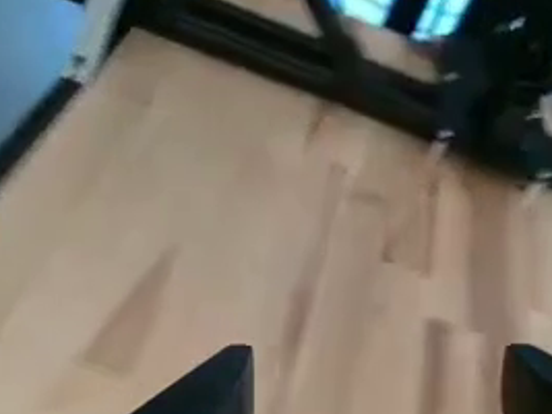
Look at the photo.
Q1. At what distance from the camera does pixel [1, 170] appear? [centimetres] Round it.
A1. Around 48 centimetres.

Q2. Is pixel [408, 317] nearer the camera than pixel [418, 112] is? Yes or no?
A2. Yes.

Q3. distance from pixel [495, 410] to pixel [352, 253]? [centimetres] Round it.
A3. Around 16 centimetres.

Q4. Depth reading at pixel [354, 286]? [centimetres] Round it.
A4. Around 49 centimetres.

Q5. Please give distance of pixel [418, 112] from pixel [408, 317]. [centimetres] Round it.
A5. Around 24 centimetres.

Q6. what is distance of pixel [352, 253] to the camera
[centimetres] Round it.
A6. Around 51 centimetres.

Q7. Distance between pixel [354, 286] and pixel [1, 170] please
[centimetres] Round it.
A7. Around 26 centimetres.

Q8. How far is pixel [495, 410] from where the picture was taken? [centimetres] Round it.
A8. Around 45 centimetres.

